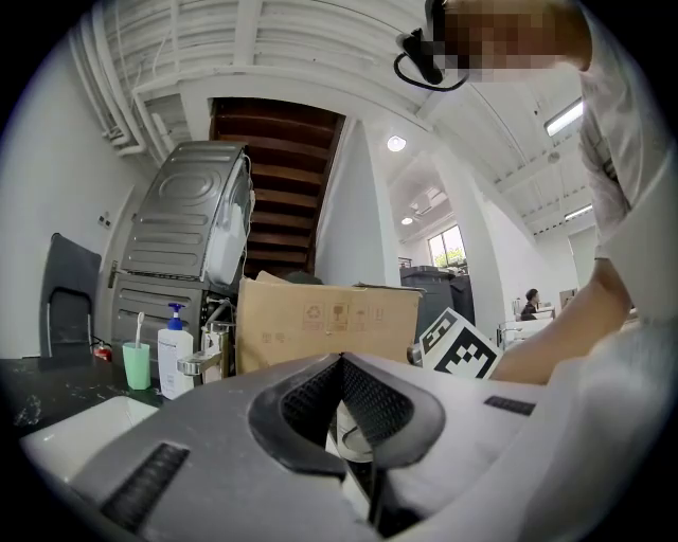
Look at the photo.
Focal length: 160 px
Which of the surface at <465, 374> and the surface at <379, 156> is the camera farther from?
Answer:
the surface at <379, 156>
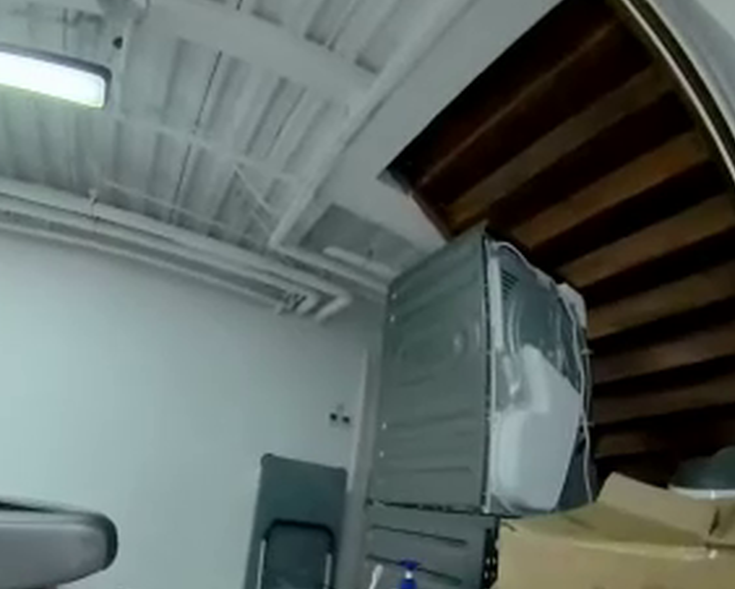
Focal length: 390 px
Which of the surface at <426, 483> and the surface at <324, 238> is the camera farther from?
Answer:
the surface at <324, 238>
